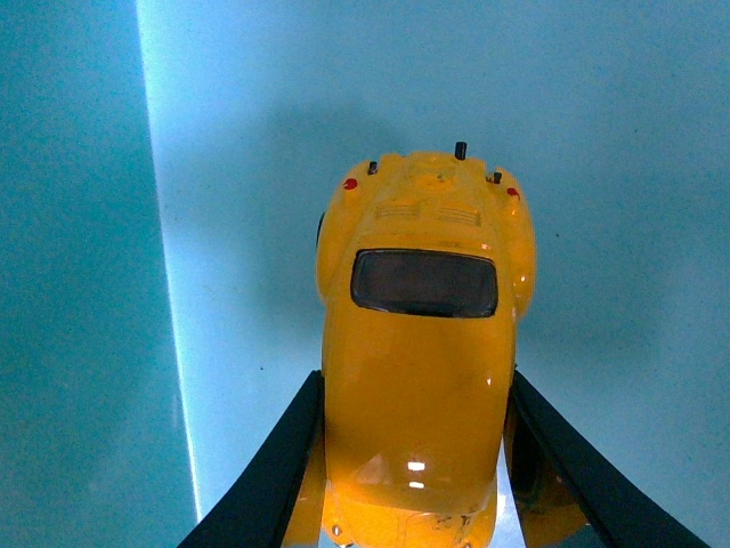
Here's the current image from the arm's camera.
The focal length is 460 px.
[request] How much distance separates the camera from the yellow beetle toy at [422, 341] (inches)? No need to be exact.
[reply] 3 in
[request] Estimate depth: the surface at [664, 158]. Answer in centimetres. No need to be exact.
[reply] 12 cm
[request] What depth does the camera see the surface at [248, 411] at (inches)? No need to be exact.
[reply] 6 in
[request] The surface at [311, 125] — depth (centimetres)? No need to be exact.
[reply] 13 cm
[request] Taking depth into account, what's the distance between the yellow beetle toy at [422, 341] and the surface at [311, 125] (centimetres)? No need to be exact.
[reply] 8 cm
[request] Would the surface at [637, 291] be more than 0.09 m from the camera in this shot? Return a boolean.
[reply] true
